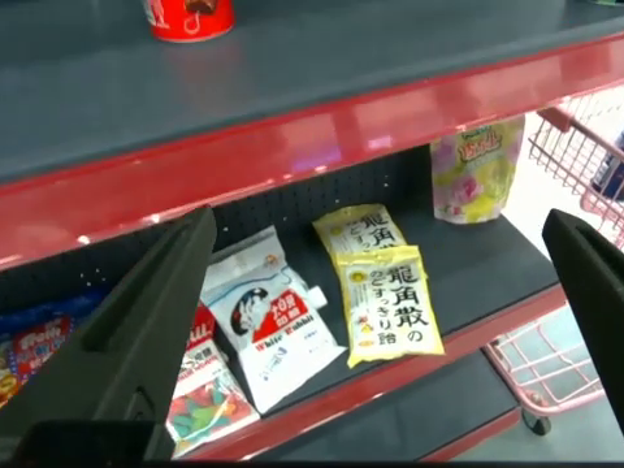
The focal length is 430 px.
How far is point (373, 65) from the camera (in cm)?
27.8
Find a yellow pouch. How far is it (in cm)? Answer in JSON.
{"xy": [390, 313], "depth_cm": 60.3}
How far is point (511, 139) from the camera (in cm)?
70.0
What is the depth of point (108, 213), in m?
0.234
